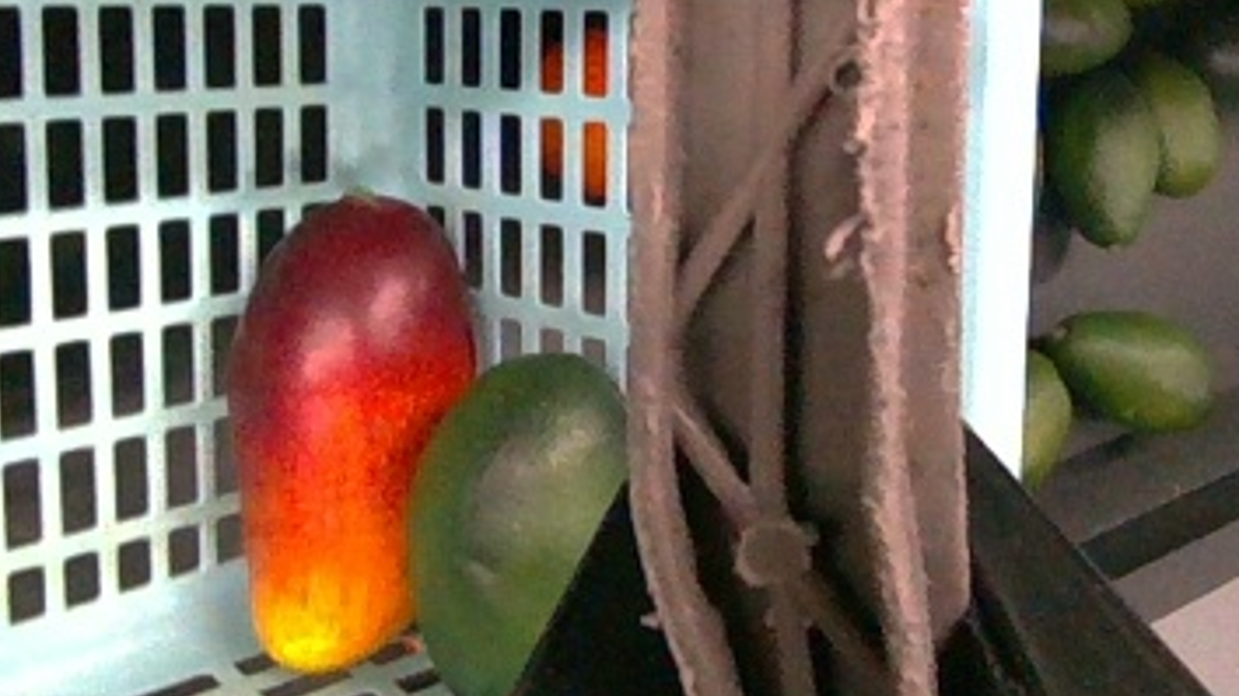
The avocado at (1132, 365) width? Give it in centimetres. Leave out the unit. 5.1
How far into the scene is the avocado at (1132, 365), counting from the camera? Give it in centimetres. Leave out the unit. 63.4
